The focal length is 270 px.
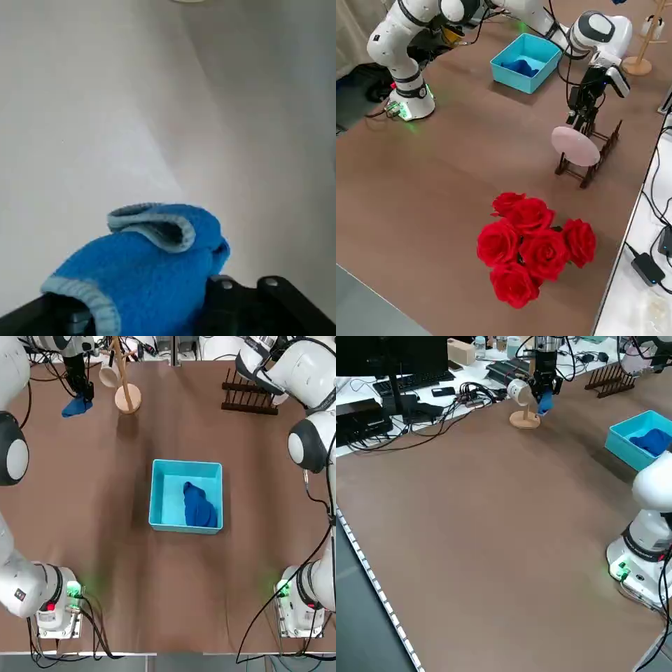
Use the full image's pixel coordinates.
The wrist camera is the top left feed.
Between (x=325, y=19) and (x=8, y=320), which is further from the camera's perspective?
(x=325, y=19)

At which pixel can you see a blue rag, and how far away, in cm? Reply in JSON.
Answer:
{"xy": [155, 270], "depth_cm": 10.0}

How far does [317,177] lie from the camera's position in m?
0.385

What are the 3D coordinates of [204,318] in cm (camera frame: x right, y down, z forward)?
(1.3, 5.5, 9.7)

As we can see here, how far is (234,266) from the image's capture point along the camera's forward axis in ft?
1.448

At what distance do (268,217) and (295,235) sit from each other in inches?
2.30

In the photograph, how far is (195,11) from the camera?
31.5 centimetres

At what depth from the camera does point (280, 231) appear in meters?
0.418

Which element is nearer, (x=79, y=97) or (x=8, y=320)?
(x=8, y=320)

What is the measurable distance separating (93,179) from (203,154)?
0.521ft

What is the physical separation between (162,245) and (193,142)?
27.0 centimetres

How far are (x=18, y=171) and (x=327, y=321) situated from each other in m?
0.400

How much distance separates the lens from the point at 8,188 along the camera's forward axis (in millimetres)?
395

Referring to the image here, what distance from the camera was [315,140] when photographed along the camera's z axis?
14.42 inches

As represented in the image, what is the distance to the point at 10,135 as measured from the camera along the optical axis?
36.8 centimetres

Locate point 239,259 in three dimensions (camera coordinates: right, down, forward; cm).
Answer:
(11.7, 15.1, 43.7)

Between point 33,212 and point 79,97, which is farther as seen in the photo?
point 33,212

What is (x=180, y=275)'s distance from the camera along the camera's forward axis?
10.2cm
